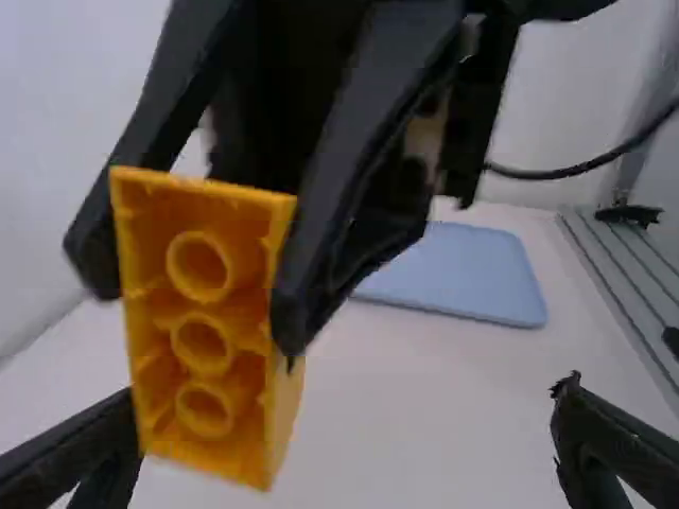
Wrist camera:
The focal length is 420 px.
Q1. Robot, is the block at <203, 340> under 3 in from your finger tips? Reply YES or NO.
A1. YES.

